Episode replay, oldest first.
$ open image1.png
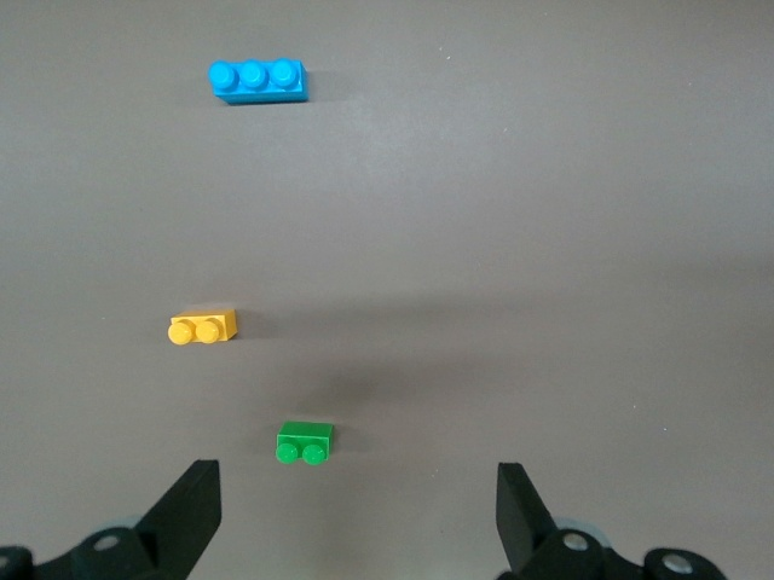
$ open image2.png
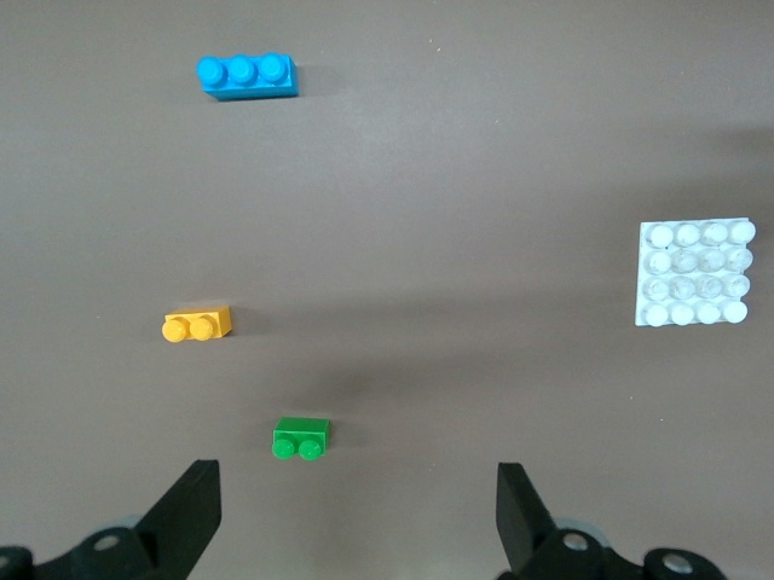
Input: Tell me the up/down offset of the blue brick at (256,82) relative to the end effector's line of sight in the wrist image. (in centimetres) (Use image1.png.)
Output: up 25.3
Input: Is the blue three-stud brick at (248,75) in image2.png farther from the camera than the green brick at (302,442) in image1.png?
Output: No
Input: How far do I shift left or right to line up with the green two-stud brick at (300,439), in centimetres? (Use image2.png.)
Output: left 9.9
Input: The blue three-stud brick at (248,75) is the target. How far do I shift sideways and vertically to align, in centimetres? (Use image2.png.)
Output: left 13.6 / up 25.9
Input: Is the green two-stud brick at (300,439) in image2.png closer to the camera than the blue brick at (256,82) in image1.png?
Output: No
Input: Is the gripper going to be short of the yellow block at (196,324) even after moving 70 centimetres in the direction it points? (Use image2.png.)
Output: No
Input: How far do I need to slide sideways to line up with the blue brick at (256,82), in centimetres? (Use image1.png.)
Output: left 12.8
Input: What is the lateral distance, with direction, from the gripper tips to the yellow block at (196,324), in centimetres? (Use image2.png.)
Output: left 20.9
